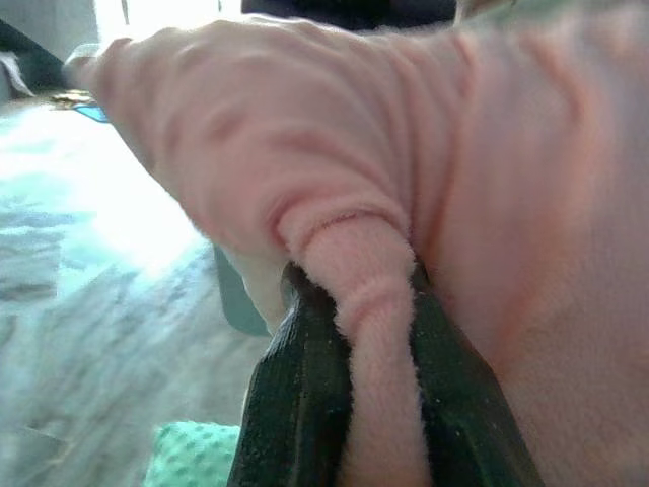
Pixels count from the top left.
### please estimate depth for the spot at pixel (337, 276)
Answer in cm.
6.4

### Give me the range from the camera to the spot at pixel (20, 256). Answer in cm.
112.2

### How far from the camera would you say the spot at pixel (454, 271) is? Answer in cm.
8.5

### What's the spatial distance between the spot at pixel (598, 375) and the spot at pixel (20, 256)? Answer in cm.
137.0

